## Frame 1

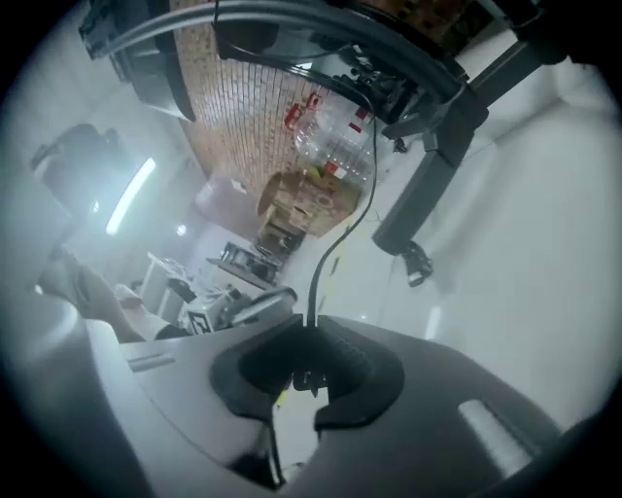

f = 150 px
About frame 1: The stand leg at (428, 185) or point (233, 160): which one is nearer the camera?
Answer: stand leg at (428, 185)
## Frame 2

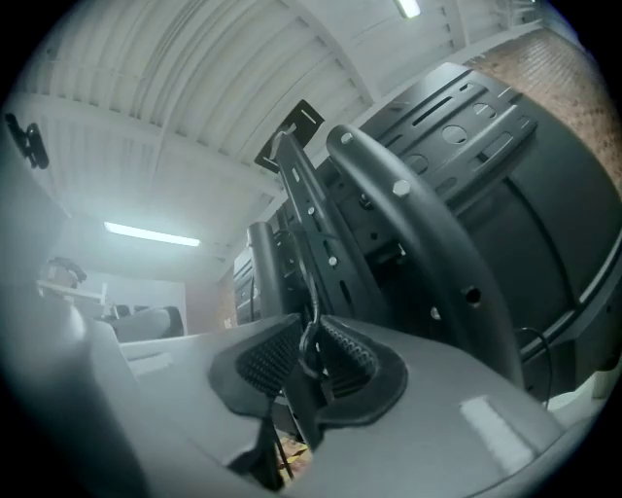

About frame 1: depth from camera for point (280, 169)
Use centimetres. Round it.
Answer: 169
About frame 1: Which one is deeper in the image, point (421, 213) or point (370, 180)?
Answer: point (370, 180)
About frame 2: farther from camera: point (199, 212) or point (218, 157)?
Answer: point (199, 212)
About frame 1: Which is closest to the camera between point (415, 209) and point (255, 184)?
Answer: point (415, 209)
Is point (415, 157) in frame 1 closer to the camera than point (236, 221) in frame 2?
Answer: yes
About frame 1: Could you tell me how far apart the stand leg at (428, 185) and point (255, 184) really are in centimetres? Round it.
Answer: 246
